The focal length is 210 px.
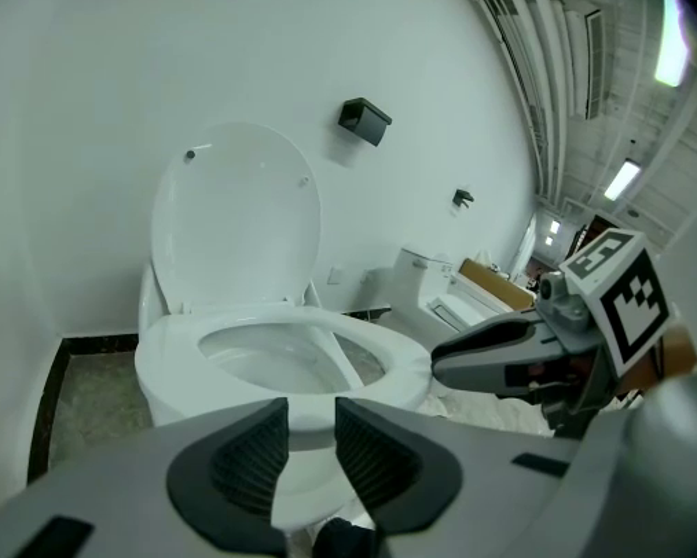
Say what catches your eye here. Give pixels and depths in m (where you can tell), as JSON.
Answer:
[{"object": "bowl", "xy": [167, 391]}, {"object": "white toilet seat", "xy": [386, 349]}, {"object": "lid", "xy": [235, 216], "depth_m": 0.384}]

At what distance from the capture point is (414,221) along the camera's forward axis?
4.300 ft

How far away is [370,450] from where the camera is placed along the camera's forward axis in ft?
0.233

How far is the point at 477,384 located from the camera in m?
0.134

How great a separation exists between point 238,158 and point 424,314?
38.48 inches

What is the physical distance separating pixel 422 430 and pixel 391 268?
1355mm

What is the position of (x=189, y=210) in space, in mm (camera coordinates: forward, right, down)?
(311, -291, -136)

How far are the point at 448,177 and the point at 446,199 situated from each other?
0.156m

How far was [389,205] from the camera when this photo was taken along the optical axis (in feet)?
3.621

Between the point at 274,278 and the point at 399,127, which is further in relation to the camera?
the point at 399,127

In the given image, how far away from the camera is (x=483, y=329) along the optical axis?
0.637 feet

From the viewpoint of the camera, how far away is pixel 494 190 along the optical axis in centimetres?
193.7

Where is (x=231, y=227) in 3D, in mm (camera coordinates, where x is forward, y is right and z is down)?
(383, -238, -112)

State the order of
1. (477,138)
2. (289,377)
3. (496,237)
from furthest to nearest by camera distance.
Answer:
(496,237) > (477,138) > (289,377)

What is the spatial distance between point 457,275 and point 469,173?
0.823 metres

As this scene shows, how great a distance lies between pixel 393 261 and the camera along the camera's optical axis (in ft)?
4.500

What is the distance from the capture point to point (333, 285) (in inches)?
44.30

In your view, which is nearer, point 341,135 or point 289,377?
point 289,377
